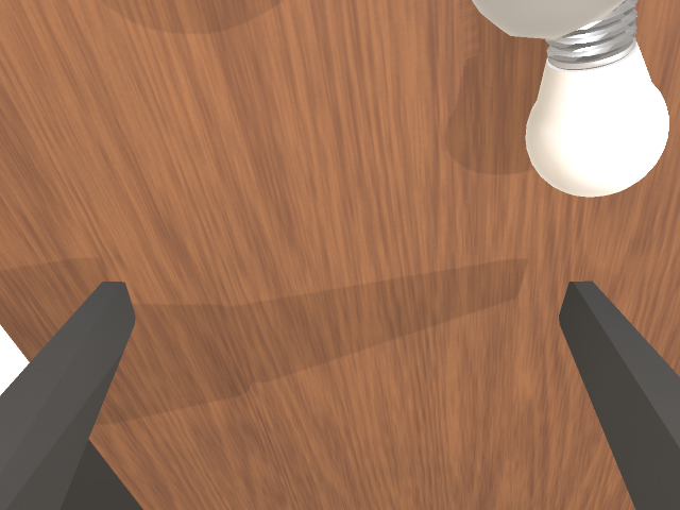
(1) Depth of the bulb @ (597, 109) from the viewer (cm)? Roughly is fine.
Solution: 9 cm.
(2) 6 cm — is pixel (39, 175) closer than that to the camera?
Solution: No.
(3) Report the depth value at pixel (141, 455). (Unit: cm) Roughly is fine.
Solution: 19 cm.
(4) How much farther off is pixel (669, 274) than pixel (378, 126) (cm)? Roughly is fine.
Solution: 2 cm.
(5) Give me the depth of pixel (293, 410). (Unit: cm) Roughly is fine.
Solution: 17 cm.
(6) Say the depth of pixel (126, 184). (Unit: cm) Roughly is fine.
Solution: 12 cm.
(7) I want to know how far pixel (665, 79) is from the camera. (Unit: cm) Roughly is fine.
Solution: 11 cm.
